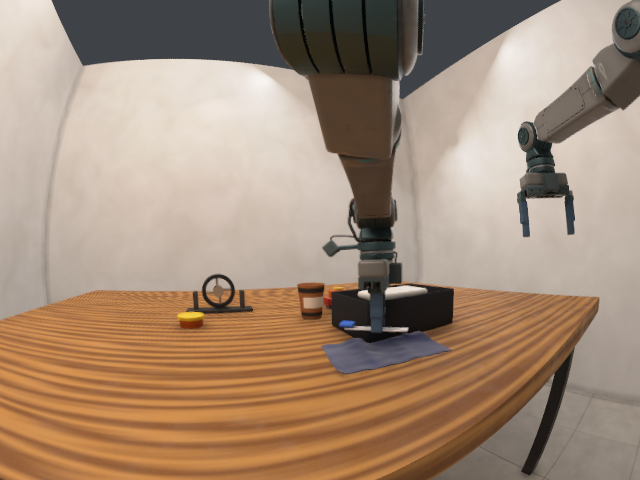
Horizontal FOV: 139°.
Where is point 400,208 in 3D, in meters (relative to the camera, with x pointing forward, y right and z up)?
(2.422, 0.764, 0.299)

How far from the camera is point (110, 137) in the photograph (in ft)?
4.844

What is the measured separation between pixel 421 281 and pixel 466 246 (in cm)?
64.1

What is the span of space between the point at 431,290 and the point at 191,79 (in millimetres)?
2270

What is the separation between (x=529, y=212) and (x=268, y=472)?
76.37 inches

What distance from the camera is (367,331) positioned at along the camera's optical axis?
49.3 centimetres

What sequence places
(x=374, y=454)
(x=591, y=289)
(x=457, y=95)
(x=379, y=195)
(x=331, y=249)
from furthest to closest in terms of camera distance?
(x=457, y=95) > (x=591, y=289) > (x=331, y=249) > (x=379, y=195) > (x=374, y=454)

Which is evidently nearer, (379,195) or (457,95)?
(379,195)

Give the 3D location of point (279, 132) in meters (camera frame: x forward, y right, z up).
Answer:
(2.007, -0.328, 0.870)

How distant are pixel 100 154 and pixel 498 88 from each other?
3.078 m

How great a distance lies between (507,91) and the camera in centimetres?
140.7

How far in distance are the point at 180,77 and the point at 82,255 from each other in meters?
1.599

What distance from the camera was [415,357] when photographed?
0.400 m

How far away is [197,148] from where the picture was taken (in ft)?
5.756

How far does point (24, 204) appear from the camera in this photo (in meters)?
0.956

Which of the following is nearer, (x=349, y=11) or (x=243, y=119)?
(x=349, y=11)

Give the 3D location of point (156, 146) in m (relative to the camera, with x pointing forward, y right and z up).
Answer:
(1.630, -1.220, 0.698)

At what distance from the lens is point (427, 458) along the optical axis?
0.169 metres

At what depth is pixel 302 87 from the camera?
2107 millimetres

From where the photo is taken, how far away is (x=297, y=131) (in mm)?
2067

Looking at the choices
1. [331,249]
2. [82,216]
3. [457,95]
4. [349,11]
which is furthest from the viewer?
[457,95]

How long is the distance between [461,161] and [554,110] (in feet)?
5.984

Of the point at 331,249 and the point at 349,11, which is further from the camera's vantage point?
the point at 331,249
